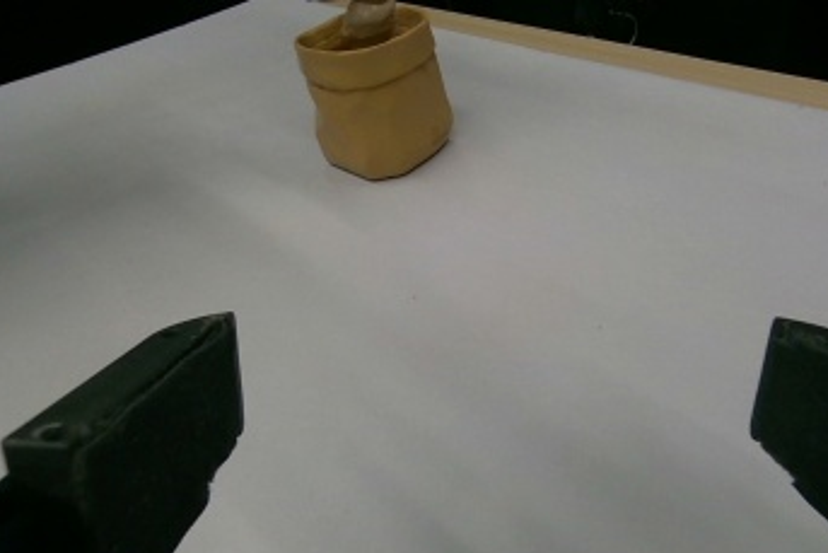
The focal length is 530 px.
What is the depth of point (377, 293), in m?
0.25
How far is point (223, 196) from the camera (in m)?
0.32
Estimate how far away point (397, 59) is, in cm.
27.6
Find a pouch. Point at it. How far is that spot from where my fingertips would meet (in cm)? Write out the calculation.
Where the fingertips would meet: at (484, 320), depth ≈ 11.2 cm
Pouch: at (375, 102), depth ≈ 28.4 cm
Ahead = object depth − fingertip depth = 28.4 − 11.2 = 17.2 cm
Right of the fingertips ≈ -4.6 cm
Down from the fingertips ≈ -10.8 cm
Straight-line distance = √(ahead² + right² + down²) = √(17.2² + (-4.6)² + (-10.8)²) = 20.8 cm
